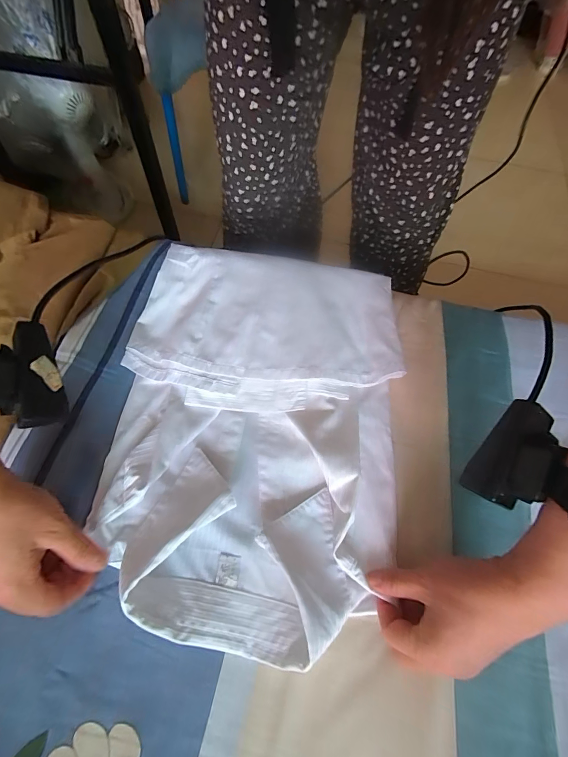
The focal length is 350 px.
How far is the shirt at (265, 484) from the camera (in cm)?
33.7
